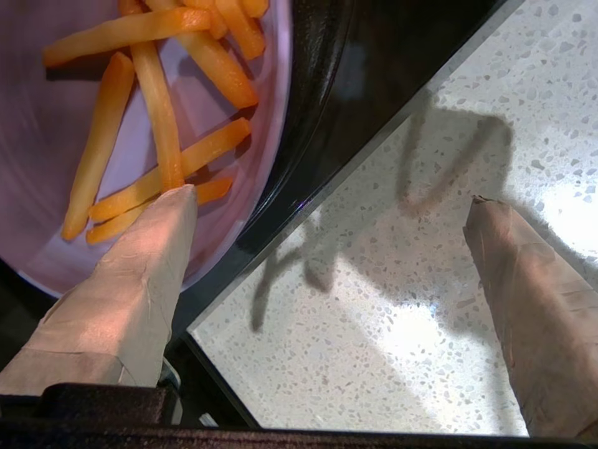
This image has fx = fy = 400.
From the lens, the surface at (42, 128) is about 8 inches away.
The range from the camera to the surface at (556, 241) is 7 inches.
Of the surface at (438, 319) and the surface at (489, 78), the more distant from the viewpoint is the surface at (438, 319).
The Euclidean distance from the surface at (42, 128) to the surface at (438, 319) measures 9 inches.
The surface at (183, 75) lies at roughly 6 inches from the camera.
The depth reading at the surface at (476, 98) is 7 inches.
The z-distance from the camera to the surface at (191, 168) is 6 inches.
